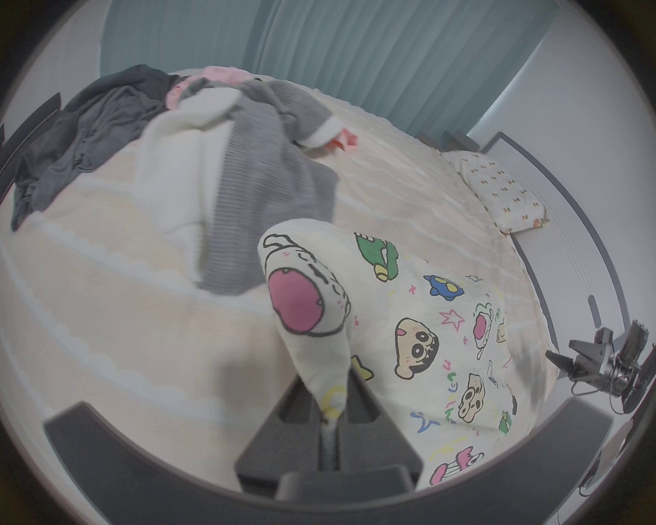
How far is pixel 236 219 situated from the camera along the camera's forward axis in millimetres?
108

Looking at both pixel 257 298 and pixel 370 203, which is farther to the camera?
pixel 370 203

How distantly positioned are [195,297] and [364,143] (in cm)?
46.2

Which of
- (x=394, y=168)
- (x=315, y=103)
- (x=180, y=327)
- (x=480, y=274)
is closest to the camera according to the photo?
(x=180, y=327)

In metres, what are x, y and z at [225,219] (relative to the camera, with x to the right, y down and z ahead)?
(-0.066, -0.028, 0.104)

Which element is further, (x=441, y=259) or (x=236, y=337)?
(x=441, y=259)

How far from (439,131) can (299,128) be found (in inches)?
66.30

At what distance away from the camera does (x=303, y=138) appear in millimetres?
217

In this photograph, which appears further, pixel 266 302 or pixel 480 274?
pixel 480 274

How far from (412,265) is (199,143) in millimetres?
193

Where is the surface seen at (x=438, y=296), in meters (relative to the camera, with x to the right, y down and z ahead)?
(0.093, 0.028, 0.131)

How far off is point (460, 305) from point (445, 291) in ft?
0.065

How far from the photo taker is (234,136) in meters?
0.111

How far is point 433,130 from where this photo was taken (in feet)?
3.770

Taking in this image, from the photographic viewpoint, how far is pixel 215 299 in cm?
11.3

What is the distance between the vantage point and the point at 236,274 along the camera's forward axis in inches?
4.19

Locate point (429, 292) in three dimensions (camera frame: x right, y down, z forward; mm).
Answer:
(83, 24, 130)

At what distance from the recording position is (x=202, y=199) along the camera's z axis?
0.318ft

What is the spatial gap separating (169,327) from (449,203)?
0.581 m

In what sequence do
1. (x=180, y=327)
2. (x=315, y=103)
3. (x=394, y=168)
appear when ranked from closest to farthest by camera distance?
(x=180, y=327)
(x=315, y=103)
(x=394, y=168)

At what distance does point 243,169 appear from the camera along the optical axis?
4.36 inches

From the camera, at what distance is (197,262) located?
0.310ft

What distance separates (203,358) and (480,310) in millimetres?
243
